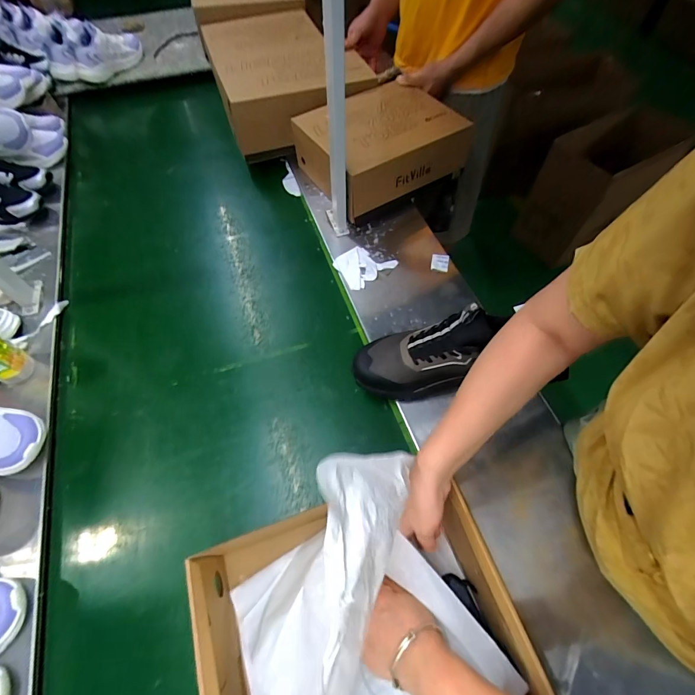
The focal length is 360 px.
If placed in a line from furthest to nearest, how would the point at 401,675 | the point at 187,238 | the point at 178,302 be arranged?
the point at 187,238
the point at 178,302
the point at 401,675

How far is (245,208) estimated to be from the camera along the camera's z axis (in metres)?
0.867

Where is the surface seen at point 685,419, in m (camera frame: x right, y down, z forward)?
(0.214, 0.046, 0.229)

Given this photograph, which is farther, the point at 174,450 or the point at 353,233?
the point at 353,233

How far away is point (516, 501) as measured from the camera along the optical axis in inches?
20.95

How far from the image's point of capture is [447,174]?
84.2 centimetres

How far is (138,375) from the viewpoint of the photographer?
2.177ft

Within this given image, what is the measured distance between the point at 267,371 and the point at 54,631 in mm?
454

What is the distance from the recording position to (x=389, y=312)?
0.700 meters

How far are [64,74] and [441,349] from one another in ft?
4.296

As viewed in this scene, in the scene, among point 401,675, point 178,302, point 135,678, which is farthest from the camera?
point 178,302

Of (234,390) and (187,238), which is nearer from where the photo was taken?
(234,390)

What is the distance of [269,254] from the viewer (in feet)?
2.644

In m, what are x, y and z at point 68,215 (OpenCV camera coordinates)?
(-0.653, -0.308, 0.845)

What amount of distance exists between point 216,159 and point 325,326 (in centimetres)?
56.6

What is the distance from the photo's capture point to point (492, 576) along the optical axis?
0.425 metres

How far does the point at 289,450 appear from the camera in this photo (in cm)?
59.6

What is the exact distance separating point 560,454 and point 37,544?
791mm

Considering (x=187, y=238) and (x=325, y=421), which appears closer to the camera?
(x=325, y=421)

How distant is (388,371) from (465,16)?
30.57 inches

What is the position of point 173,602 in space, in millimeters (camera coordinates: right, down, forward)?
(-243, 356, 503)

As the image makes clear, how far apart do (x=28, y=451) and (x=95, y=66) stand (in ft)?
3.576

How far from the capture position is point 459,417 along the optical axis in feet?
1.315
